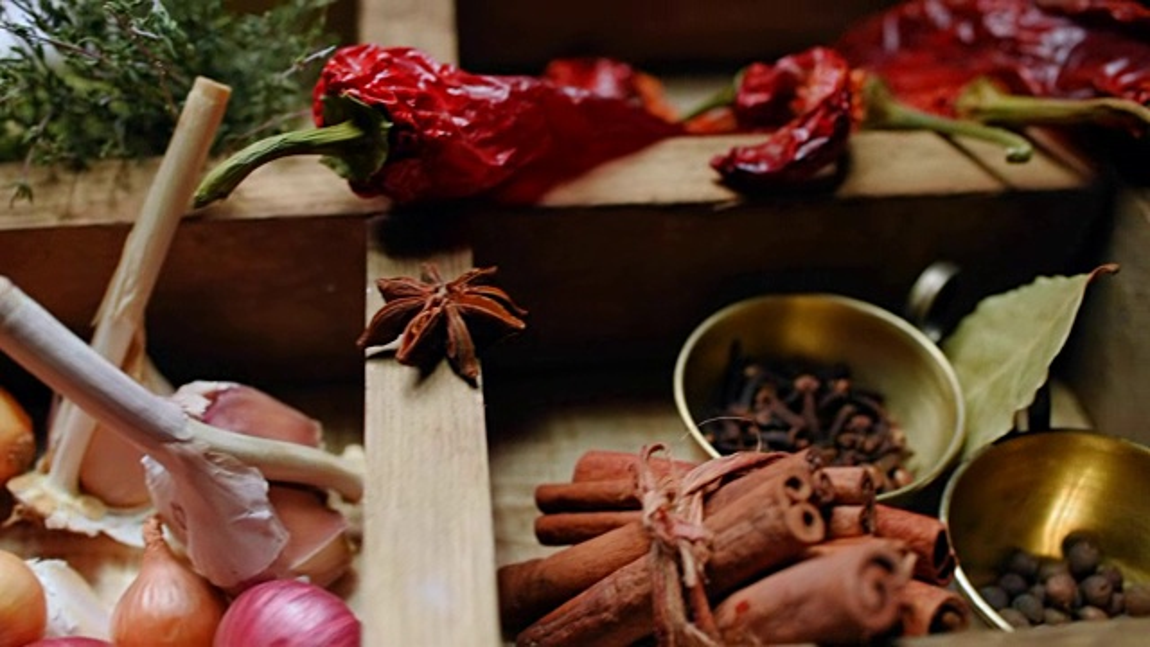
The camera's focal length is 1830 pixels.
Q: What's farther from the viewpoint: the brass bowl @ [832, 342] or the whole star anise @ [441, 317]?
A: brass bowl
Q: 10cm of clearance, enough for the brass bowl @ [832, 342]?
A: Yes.
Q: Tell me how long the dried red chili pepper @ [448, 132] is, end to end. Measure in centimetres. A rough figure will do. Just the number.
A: 10
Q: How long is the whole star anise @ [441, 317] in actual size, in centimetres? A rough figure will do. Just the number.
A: 3
